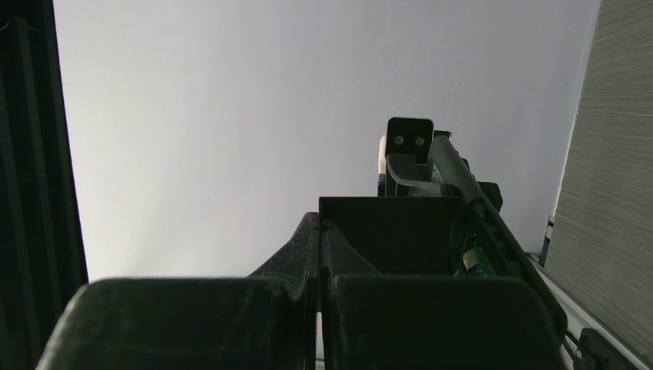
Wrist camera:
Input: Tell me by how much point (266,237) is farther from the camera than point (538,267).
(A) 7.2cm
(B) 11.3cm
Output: (B)
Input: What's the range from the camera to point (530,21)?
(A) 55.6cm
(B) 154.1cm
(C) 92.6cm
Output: (A)
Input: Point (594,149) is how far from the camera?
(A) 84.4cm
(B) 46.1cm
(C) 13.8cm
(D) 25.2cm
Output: (B)
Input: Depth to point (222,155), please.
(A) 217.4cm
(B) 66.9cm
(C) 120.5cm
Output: (B)
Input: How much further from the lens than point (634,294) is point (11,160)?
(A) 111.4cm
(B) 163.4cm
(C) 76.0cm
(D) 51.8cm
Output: (B)
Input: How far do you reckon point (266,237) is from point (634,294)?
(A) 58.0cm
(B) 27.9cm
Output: (A)
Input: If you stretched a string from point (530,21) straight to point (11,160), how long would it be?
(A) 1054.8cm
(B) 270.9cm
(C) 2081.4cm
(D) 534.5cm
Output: (B)
